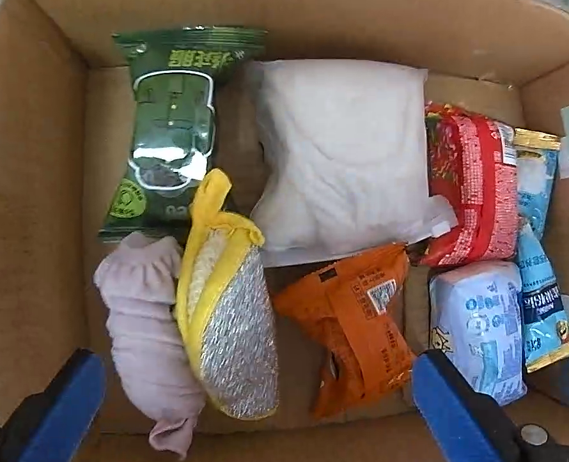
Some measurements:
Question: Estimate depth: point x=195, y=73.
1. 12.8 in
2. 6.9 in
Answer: 2.

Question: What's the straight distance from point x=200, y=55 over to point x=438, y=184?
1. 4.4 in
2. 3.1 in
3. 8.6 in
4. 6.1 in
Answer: 4.

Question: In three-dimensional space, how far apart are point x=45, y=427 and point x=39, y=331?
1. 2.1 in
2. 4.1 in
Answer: 2.

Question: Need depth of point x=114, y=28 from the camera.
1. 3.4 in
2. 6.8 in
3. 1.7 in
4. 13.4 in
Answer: 2.

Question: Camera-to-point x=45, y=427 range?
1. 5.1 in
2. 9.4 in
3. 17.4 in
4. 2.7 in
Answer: 4.

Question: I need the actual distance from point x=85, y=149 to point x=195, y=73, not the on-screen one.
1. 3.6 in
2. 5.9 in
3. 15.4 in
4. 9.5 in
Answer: 1.

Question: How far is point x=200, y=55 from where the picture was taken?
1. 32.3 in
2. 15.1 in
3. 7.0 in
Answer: 3.

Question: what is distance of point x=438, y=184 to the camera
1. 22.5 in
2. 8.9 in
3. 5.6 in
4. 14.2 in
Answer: 2.

